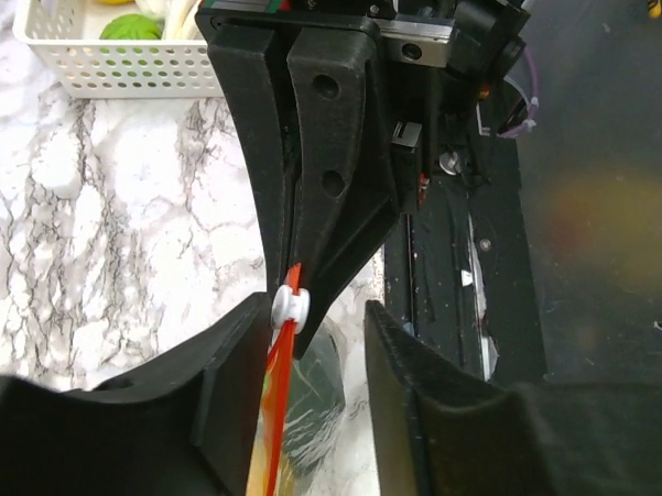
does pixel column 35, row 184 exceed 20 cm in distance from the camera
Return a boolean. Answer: true
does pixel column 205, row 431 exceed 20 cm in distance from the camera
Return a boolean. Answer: false
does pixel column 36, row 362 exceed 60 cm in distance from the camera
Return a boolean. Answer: false
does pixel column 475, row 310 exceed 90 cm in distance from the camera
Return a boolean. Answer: false
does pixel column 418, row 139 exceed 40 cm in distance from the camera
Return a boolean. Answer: false
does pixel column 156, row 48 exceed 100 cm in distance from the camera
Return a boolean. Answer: false
